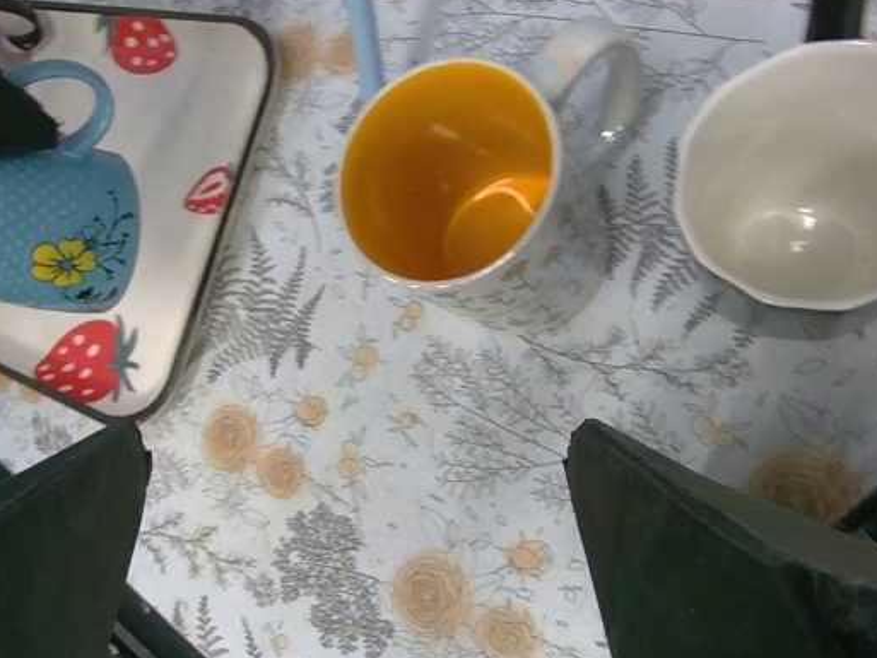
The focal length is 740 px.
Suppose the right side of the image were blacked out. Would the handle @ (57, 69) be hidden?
no
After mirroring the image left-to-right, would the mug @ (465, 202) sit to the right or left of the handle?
left
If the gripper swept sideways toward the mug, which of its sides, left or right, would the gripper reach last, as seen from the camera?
right
